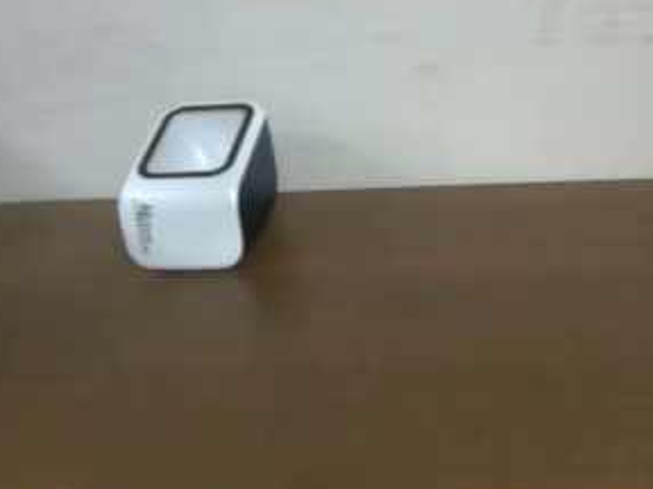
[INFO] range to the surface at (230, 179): 539 millimetres
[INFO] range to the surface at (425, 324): 445 millimetres
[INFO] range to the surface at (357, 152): 646 millimetres
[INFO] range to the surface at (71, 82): 682 millimetres
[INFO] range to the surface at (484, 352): 410 millimetres
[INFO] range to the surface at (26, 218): 708 millimetres
